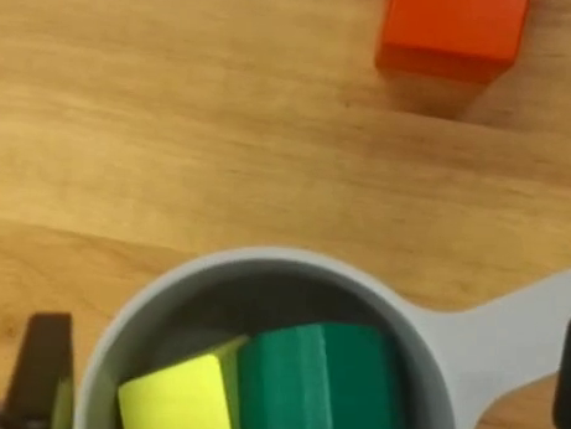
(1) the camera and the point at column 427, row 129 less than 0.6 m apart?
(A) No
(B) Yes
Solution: B
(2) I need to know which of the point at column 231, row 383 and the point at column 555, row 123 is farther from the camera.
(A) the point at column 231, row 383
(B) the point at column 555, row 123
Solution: B
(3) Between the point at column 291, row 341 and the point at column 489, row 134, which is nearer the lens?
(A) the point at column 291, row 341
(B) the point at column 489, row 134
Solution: A
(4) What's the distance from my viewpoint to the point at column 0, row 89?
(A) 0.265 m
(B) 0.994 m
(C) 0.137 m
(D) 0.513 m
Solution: A
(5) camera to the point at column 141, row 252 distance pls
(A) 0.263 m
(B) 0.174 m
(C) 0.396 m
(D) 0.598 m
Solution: A
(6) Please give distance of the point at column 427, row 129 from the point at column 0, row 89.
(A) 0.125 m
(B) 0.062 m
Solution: A
